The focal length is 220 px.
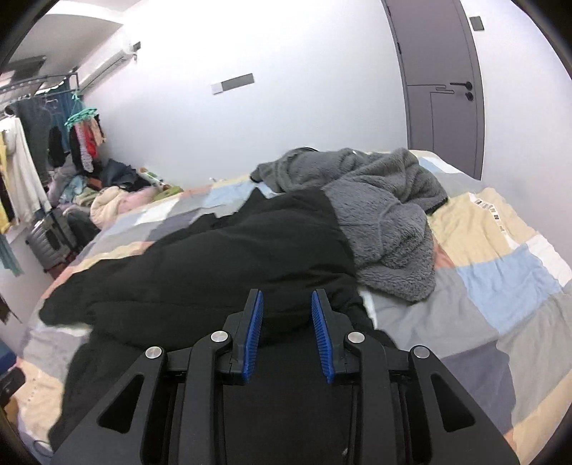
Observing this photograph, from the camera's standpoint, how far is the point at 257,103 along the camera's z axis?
1.47 meters

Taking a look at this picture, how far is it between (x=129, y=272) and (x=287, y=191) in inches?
16.64

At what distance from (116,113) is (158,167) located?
767 millimetres

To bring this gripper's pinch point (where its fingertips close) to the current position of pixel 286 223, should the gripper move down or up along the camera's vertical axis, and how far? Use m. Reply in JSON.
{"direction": "up", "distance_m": 0.054}

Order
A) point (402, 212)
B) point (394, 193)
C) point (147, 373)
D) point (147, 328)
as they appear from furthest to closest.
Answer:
point (394, 193), point (402, 212), point (147, 328), point (147, 373)

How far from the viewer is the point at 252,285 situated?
221 millimetres

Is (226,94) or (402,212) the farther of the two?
(226,94)

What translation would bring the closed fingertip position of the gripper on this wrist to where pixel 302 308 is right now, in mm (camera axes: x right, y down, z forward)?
(18, 33, 84)

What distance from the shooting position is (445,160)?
1130mm

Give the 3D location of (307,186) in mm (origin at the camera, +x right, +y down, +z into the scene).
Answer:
(63, -135, 553)

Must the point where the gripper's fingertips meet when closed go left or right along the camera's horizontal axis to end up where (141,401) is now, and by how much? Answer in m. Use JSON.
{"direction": "left", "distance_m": 0.043}

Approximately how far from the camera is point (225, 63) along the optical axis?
126.4 cm

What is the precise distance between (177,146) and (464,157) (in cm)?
216.2

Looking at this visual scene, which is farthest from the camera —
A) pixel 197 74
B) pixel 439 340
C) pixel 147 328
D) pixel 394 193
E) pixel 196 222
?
pixel 197 74

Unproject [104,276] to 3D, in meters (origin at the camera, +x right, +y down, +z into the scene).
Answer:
(-0.422, 0.089, 0.383)

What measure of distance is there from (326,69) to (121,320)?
6.129 ft

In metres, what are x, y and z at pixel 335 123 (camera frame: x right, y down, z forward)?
(0.415, -0.923, 1.565)

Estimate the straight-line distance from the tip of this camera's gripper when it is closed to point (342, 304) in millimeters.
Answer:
104

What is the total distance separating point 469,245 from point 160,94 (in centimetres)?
214.6

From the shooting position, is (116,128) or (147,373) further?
(116,128)

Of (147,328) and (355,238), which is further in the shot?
(355,238)

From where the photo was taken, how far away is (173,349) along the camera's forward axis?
0.762ft

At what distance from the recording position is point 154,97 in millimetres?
1356

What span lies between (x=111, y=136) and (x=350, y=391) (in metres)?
2.47

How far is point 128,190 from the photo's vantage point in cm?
154.2

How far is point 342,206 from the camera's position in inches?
14.39

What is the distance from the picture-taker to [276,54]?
123.8cm
